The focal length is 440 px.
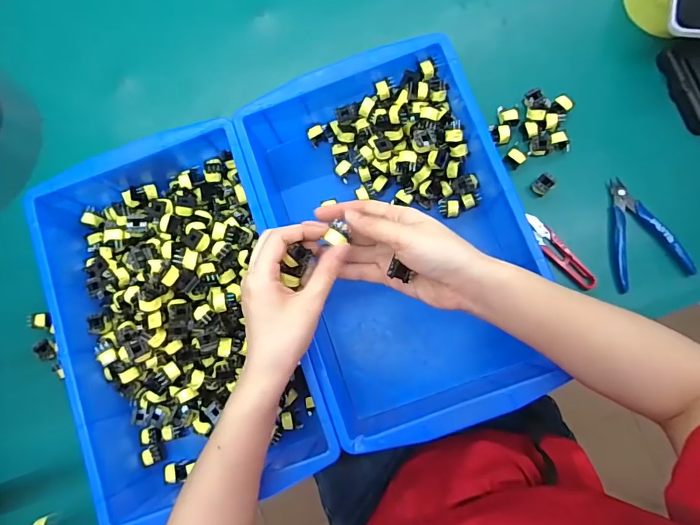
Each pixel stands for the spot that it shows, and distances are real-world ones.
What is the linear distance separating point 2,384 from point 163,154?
1.156ft

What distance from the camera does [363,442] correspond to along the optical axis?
1.296ft

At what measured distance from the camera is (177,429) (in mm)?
466

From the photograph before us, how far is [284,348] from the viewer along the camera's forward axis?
1.105 ft

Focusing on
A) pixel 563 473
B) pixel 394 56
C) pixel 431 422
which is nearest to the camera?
pixel 431 422

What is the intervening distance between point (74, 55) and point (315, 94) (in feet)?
1.151

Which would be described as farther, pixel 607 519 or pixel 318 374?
pixel 318 374

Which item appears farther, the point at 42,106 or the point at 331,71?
the point at 42,106

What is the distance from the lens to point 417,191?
1.572ft

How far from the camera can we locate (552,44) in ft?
1.799

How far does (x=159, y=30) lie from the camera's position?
60.1 centimetres

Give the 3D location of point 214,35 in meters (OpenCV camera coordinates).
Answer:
(-0.183, -0.307, 0.596)

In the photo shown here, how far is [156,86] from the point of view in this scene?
55.7 centimetres

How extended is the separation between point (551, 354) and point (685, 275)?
0.718 feet

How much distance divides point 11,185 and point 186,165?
0.846 feet

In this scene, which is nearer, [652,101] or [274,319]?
[274,319]

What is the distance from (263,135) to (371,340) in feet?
0.863

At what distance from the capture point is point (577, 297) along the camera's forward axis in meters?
0.345

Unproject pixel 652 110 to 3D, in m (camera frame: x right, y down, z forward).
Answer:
(0.345, -0.174, 0.504)

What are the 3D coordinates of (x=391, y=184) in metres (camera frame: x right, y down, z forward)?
(0.047, -0.088, 0.496)

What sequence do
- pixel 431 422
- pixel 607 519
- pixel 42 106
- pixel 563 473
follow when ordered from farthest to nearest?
pixel 42 106
pixel 563 473
pixel 431 422
pixel 607 519

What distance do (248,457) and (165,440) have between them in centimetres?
16.5

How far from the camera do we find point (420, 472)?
0.514 metres
